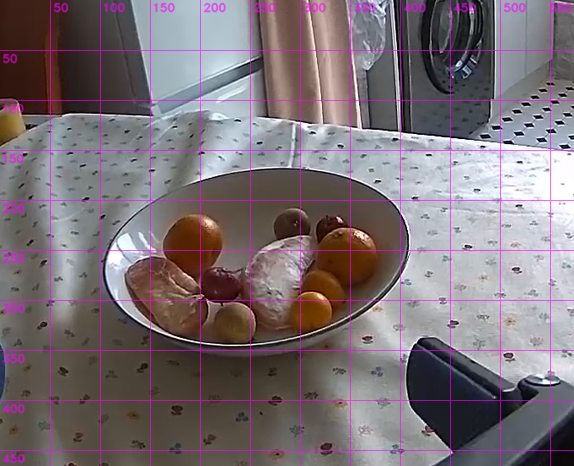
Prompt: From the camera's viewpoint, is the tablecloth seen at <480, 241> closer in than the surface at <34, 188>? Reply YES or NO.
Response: YES

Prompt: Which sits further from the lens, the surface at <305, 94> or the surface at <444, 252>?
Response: The surface at <305, 94>, I'd say.

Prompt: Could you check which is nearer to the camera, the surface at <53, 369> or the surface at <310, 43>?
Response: The surface at <53, 369>, I think.

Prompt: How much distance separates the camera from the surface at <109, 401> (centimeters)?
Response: I'd say 35.7 centimeters.

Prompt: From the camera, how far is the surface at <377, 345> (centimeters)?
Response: Around 38.5 centimeters.

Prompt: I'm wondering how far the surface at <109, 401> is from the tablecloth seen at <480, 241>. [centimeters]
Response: That's roughly 28.9 centimeters.

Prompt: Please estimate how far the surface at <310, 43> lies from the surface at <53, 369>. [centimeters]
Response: 116.8 centimeters

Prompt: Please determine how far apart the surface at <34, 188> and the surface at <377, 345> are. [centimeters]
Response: The distance is about 38.5 centimeters.

